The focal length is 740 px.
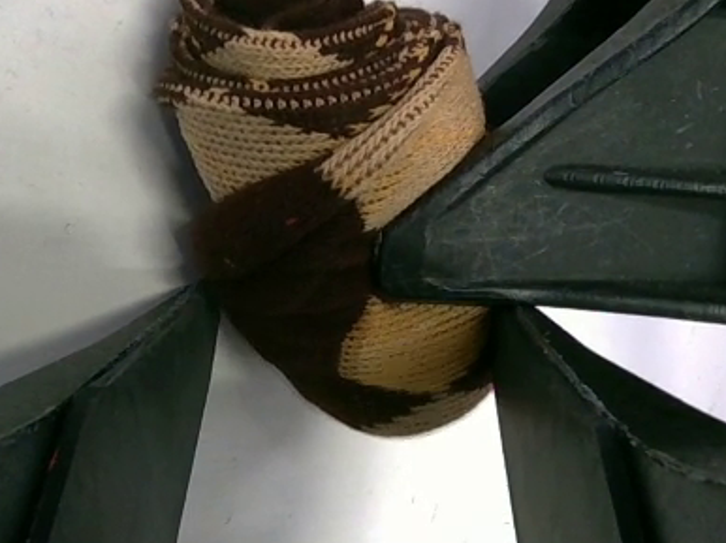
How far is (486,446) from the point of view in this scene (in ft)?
0.870

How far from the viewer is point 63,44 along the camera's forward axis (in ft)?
0.409

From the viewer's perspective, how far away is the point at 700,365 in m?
0.477

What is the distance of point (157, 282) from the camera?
0.148m

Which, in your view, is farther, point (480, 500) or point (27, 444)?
point (480, 500)

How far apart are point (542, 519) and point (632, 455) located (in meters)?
0.036

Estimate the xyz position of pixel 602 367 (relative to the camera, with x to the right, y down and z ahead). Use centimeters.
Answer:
(3.3, 1.3, 10.3)

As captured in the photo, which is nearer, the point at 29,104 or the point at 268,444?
the point at 29,104

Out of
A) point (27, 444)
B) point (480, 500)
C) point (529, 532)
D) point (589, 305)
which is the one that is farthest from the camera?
point (480, 500)

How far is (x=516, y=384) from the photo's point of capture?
124 mm

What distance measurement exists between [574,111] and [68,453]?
0.099 m

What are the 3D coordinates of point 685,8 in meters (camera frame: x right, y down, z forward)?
(0.057, -0.046, 0.125)

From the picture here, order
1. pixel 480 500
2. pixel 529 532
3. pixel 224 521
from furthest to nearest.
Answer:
1. pixel 480 500
2. pixel 224 521
3. pixel 529 532

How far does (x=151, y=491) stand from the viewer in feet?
0.376

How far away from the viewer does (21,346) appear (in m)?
0.129

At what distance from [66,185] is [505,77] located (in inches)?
3.71

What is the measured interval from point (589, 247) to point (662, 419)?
0.197 feet

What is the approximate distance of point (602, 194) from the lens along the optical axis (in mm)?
137

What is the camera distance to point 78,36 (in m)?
0.126

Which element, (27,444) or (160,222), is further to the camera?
(160,222)

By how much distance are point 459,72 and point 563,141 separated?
2.4cm

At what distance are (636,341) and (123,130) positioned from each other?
307 millimetres

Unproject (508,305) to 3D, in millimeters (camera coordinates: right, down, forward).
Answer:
(27, 6, 137)
